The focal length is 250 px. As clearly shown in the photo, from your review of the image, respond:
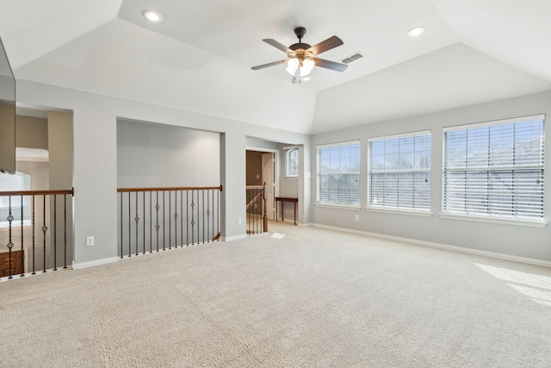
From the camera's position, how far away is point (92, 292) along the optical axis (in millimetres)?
2643

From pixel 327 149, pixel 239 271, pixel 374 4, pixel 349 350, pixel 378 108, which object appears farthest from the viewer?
pixel 327 149

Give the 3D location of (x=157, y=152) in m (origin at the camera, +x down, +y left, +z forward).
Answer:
(-0.71, 2.65, 5.66)

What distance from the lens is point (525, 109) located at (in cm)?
372

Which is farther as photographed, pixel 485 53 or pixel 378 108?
pixel 378 108

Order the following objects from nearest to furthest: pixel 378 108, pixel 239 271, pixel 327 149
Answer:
1. pixel 239 271
2. pixel 378 108
3. pixel 327 149

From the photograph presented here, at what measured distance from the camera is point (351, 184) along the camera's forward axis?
5.96 m

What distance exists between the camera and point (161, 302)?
244 cm

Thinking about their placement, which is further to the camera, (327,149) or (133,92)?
(327,149)

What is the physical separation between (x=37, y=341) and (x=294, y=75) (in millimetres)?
3431

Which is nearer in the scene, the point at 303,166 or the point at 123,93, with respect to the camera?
the point at 123,93

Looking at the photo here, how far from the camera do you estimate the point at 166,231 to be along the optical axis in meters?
5.86

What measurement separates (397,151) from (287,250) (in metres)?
3.04

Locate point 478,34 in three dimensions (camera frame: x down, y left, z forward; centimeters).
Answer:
(-168, -229, 285)

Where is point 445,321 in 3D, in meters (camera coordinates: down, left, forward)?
(1.17, -1.44, 2.14)

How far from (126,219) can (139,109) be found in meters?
2.62

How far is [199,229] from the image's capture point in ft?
20.9

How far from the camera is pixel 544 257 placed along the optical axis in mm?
3604

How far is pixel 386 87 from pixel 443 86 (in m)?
0.85

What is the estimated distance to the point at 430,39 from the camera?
3.24 m

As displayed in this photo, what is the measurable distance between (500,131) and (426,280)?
278 centimetres

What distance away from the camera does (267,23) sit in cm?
291

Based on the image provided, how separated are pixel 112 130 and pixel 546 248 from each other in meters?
6.43
